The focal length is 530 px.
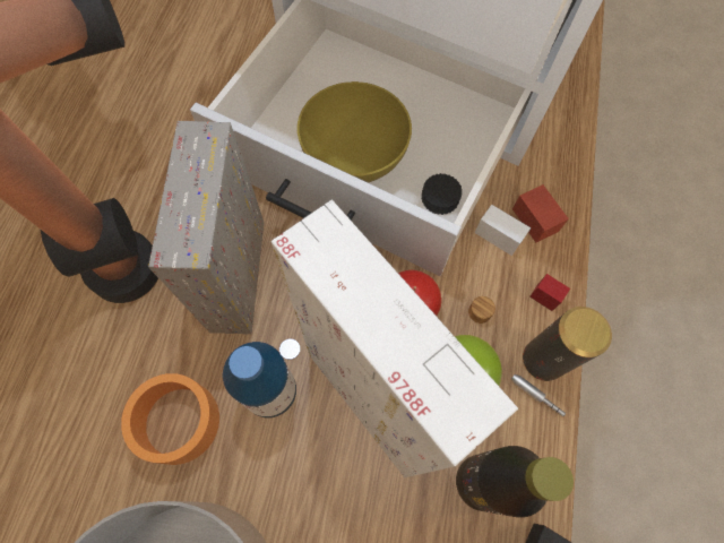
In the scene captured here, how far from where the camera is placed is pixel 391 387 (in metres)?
0.314

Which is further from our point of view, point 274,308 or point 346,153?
point 346,153

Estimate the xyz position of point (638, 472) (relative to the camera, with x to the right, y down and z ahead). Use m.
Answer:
(0.689, 0.500, 1.318)

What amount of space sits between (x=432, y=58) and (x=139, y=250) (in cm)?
48.9

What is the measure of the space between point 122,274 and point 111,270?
0.066ft

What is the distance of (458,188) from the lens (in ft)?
2.294

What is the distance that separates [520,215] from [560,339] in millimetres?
237

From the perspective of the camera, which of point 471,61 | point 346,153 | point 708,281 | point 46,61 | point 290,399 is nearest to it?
point 46,61

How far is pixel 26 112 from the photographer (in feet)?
2.578

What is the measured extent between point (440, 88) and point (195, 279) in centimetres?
49.0

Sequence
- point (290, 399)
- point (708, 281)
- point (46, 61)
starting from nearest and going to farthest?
point (46, 61)
point (290, 399)
point (708, 281)

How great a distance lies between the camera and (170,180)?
1.632 feet

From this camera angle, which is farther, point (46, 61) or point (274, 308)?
point (274, 308)

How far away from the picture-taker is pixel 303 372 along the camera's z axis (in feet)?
2.113

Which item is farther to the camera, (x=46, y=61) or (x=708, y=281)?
(x=708, y=281)

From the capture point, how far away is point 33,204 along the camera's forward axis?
469mm

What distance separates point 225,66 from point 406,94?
288mm

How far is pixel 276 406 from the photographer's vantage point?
0.572m

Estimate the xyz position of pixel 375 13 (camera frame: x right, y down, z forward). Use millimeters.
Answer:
(16, -311, 637)

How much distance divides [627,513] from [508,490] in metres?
1.071

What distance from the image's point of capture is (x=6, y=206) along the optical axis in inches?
28.57

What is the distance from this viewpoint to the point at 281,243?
34.9 centimetres

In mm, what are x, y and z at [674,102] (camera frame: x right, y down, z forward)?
(1041, -563, 1761)
